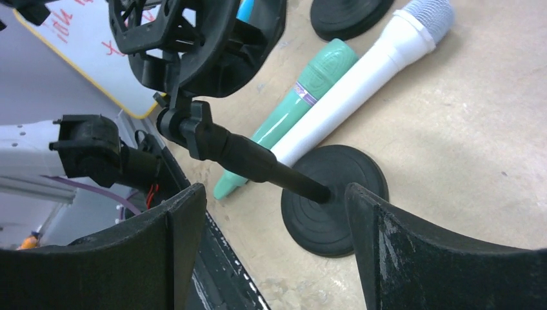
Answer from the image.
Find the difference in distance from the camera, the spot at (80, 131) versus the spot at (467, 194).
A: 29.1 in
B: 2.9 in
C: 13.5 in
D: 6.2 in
D: 6.2 in
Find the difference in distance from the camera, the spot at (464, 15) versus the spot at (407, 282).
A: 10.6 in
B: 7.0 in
B: 7.0 in
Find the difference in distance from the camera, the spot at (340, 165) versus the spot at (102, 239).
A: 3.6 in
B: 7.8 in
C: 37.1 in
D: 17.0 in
B: 7.8 in
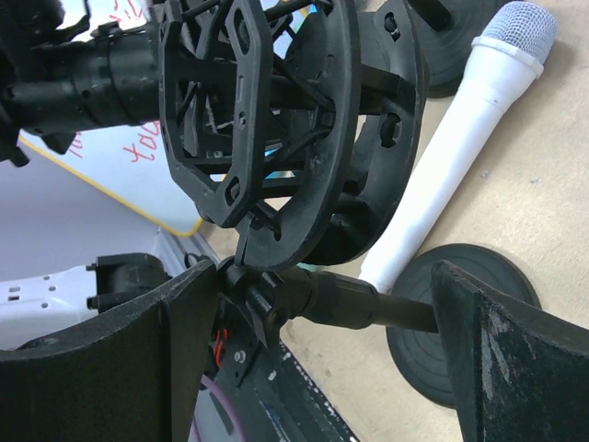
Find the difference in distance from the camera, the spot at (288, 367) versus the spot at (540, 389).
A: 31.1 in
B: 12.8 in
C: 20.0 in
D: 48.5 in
B: 12.8 in
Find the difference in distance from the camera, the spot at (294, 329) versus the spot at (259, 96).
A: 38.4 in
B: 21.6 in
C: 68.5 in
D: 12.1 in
D: 12.1 in
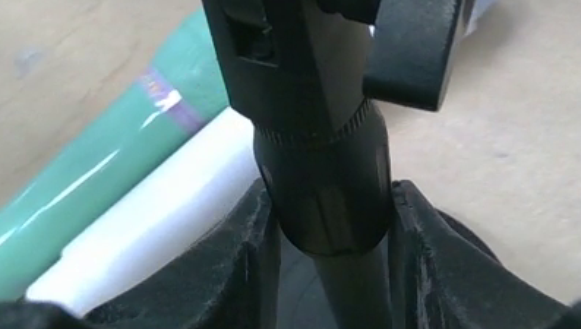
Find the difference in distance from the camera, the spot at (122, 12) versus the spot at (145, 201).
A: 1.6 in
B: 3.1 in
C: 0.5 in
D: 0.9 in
B: 3.1 in
